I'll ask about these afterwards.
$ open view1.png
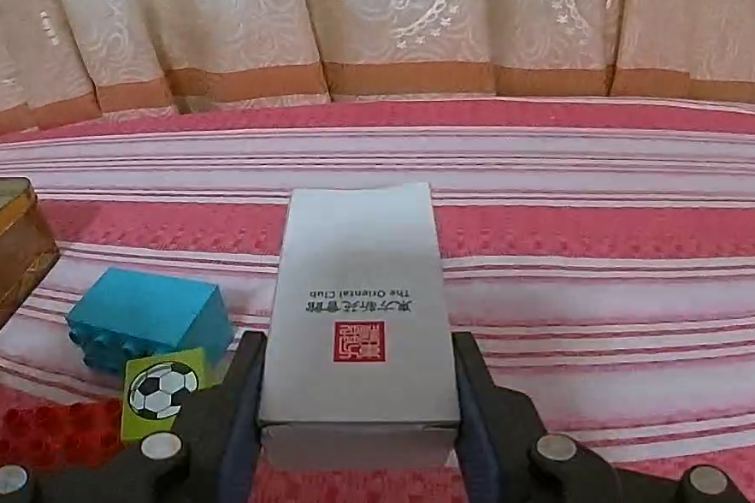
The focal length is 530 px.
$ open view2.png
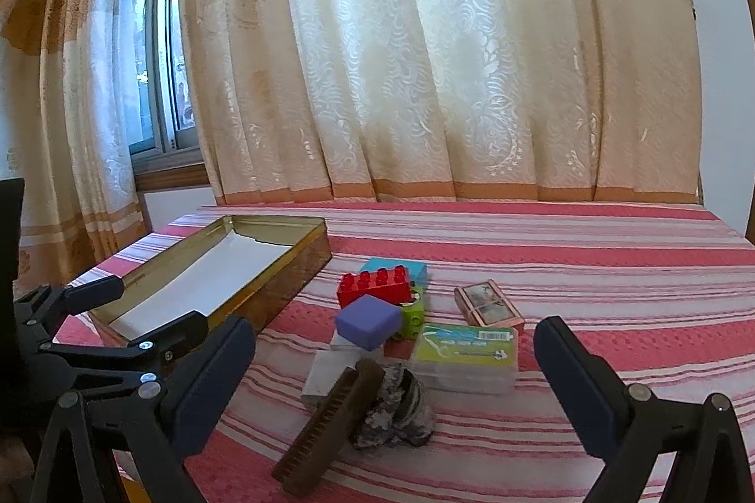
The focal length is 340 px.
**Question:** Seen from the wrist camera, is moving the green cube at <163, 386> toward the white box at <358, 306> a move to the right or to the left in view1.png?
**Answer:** right

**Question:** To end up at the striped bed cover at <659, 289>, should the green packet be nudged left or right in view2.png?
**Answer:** right

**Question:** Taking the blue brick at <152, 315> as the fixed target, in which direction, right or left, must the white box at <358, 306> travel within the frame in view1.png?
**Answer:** left

